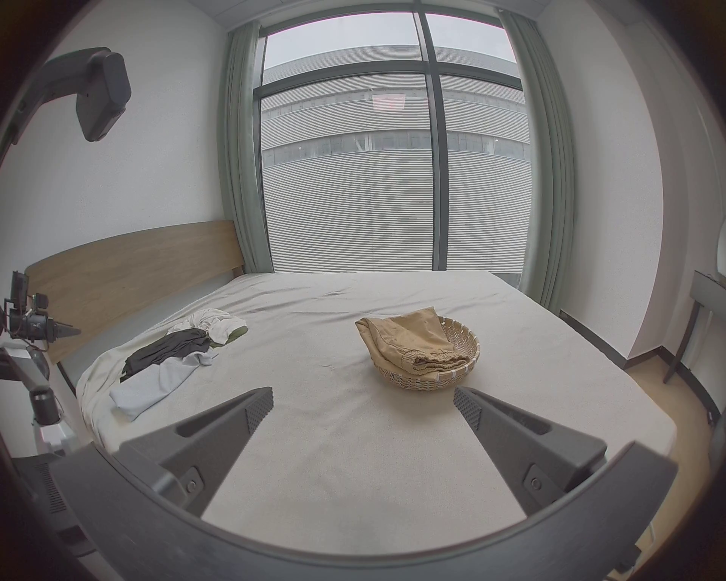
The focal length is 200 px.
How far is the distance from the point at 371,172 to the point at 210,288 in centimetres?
145.8

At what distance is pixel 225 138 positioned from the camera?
1.110 meters

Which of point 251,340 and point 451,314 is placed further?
point 451,314

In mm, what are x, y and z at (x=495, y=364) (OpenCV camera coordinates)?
(352, 193, 439)

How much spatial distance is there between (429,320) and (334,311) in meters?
0.408

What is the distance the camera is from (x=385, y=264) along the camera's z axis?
1.517m

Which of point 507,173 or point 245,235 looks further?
point 245,235

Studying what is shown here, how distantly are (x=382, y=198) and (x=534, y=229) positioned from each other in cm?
114.9

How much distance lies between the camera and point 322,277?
1320mm

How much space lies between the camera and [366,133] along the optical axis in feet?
3.951

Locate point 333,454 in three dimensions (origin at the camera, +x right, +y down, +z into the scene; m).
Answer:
(-0.051, 0.283, 0.278)

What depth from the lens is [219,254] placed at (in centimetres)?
125.4

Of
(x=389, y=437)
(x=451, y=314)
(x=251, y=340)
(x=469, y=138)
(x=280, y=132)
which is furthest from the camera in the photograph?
(x=280, y=132)

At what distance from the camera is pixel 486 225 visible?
1.236 meters

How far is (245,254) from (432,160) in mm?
1643

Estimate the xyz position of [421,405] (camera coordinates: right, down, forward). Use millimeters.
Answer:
(122, 235, 358)

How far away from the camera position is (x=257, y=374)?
0.474 m

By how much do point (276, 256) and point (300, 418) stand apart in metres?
1.489

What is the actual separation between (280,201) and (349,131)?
2.531 feet

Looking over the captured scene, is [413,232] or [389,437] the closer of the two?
[389,437]

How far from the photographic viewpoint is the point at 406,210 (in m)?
1.384

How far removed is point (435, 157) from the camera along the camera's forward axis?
46.04 inches

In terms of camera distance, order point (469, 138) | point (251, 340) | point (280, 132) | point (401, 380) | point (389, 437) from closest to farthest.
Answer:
point (389, 437) < point (401, 380) < point (251, 340) < point (469, 138) < point (280, 132)
